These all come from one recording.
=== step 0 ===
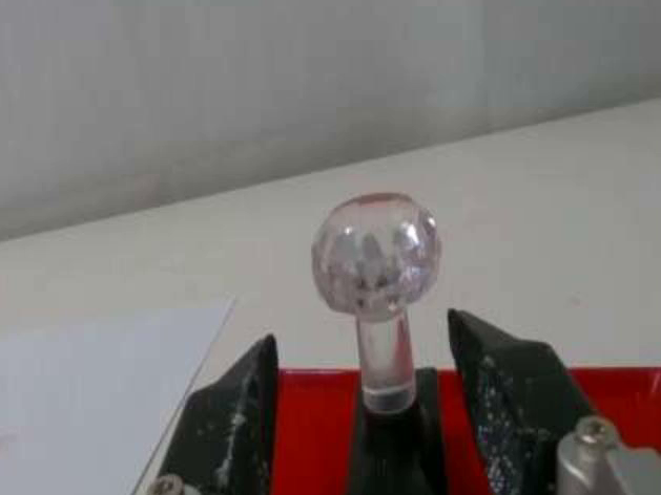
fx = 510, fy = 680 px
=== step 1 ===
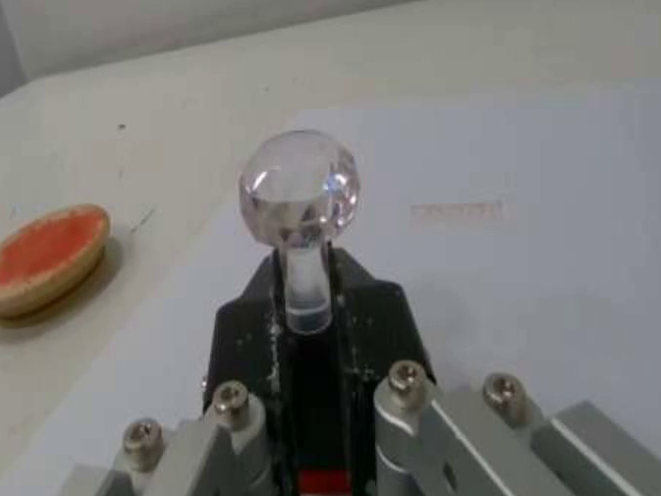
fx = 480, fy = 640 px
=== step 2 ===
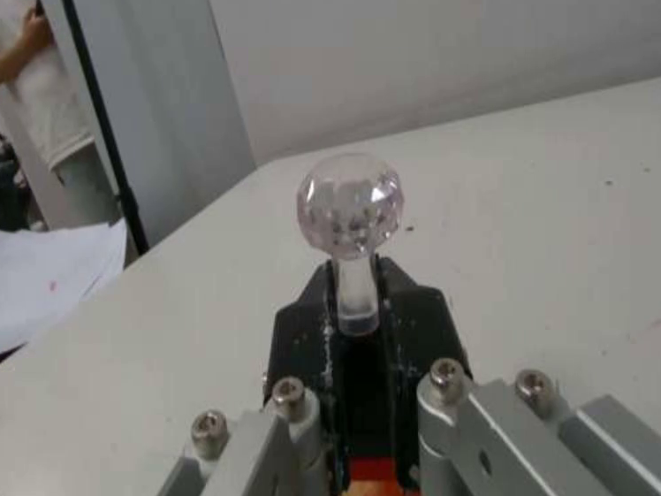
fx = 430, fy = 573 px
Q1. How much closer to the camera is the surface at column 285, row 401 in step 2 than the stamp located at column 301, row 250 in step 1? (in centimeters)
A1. 3.3

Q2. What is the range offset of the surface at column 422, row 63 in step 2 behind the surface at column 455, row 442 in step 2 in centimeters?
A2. 42.0

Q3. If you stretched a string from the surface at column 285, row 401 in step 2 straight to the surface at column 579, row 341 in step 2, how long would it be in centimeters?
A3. 15.9

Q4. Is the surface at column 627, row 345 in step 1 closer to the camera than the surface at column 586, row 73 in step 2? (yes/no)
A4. yes

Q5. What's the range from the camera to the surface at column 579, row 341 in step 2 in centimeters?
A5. 18.8

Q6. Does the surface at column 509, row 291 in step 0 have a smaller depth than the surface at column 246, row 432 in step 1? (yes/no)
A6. no

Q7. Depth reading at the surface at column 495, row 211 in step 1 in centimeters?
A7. 20.2

